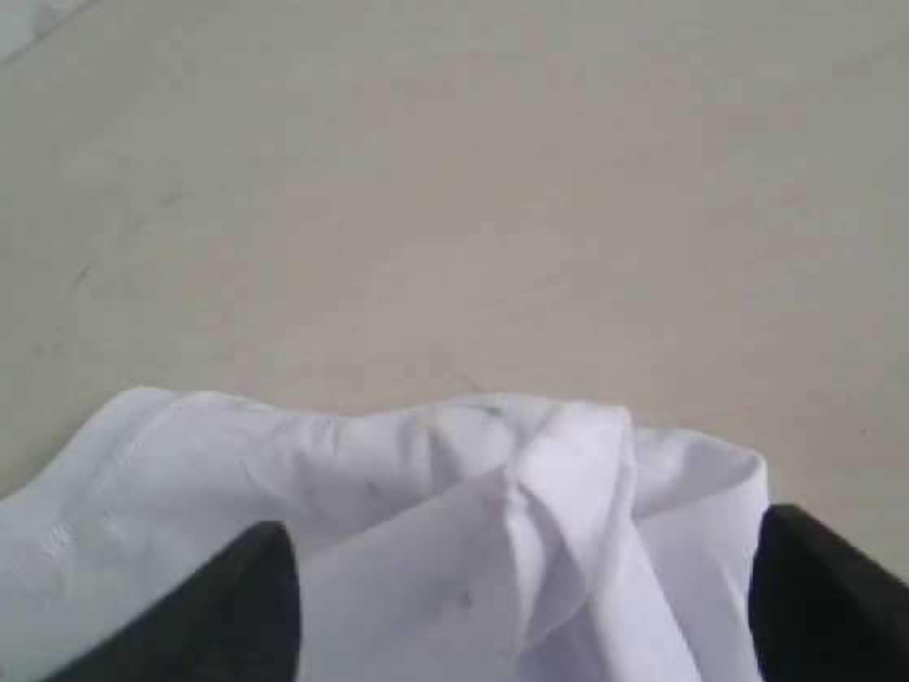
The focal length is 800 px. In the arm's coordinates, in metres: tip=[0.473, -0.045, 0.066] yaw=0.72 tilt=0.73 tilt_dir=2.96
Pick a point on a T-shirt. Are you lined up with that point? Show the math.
T-shirt: at (537, 490)
Spot straight below the gripper: (637, 567)
Gap right in the picture ≈ -0.017 m
Gap up in the picture ≈ 0.015 m
Picture right, in the arm's axes = (cos(yaw), sin(yaw)) = (cos(0.72), sin(0.72)) = (0.752, 0.659)
Picture up, in the arm's axes = (-sin(yaw), cos(yaw)) = (-0.659, 0.752)
Move = gap right × picture right + gap up × picture up = -0.017 × (0.752, 0.659) + 0.015 × (-0.659, 0.752) = (-0.023, 0.000) m
New position = tip + move = (0.473, -0.045) + (-0.023, 0.000) = (0.450, -0.045) m
Distance to move = √((-0.023)² + 0.000²) = 0.023 m
Lined up (within 0.02 m)? 0.023 ≥ 0.02, so no
